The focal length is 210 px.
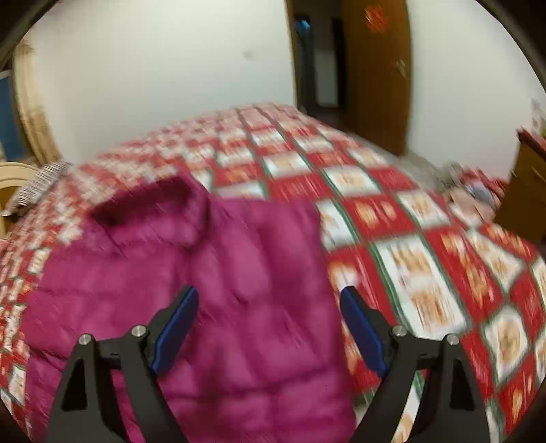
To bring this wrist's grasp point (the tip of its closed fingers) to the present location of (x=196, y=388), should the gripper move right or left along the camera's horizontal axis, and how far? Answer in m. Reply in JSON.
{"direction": "left", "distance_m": 0.052}

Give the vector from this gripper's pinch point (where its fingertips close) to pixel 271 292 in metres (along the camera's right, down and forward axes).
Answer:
(0.003, 0.012, 0.039)

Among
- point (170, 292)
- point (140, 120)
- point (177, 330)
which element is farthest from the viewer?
point (140, 120)

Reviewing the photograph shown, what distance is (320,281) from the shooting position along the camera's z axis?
163 millimetres

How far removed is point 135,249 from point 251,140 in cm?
40.6

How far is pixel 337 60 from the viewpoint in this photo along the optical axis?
102.92 inches

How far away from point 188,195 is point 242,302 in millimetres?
158

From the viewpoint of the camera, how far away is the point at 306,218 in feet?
0.72

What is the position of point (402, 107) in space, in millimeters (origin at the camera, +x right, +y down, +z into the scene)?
(1224, -1139, 1351)

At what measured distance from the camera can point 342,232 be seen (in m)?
0.24

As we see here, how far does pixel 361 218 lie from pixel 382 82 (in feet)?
6.89

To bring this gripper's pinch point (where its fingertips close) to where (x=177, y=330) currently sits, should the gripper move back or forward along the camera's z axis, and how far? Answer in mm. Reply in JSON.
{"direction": "back", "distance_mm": 49}

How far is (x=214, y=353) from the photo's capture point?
137 mm

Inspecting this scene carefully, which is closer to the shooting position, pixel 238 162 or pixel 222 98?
pixel 238 162

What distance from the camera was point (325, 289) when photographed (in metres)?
0.16

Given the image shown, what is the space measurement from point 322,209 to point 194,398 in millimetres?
261

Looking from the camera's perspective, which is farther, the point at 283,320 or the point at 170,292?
the point at 170,292

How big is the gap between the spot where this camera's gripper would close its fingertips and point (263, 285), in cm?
4.7

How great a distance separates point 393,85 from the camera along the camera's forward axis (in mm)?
1298

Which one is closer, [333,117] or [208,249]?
[208,249]

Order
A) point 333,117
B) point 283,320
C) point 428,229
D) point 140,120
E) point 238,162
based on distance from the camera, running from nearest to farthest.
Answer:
point 283,320, point 428,229, point 238,162, point 140,120, point 333,117

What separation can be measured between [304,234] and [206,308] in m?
0.12

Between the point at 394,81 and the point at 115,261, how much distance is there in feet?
7.30

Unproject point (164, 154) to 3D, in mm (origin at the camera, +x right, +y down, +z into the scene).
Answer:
(-317, -247, 564)

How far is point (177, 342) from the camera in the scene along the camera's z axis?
7.7 centimetres

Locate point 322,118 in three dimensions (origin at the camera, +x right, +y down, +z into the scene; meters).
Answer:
(0.888, -1.840, 2.901)

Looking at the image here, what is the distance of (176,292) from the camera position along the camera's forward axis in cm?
18.5
